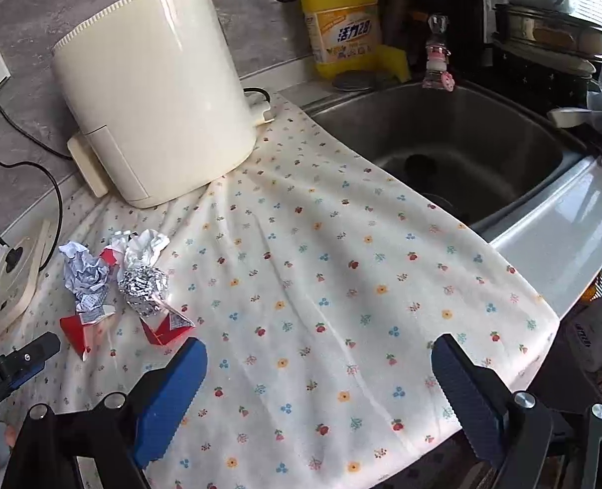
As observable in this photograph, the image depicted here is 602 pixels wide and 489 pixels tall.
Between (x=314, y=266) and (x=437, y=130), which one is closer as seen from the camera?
(x=314, y=266)

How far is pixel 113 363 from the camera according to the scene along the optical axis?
0.759 feet

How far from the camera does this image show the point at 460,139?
1.549 feet

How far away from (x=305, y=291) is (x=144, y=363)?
0.509ft

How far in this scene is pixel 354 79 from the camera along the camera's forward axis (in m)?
0.48

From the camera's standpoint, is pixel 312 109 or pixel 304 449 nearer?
pixel 304 449

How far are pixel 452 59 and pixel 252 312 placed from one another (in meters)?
0.54

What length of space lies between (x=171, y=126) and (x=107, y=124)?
0.248ft

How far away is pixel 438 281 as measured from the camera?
0.678 ft

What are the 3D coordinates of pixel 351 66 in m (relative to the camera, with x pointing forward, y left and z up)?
(0.498, -0.089, 0.334)

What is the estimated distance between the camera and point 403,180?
505mm

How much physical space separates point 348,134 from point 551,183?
332 mm

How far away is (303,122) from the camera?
16.41 inches

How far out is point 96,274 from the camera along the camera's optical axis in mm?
263

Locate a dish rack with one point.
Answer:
(553, 10)

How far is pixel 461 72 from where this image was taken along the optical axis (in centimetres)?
44.5

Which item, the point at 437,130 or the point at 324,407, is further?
the point at 437,130

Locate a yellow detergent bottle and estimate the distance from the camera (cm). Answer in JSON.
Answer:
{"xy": [342, 20], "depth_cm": 43.0}

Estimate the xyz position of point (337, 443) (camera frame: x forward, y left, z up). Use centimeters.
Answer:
(15.9, -2.1, -12.2)

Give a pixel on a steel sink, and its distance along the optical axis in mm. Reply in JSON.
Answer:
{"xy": [447, 145], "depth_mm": 500}
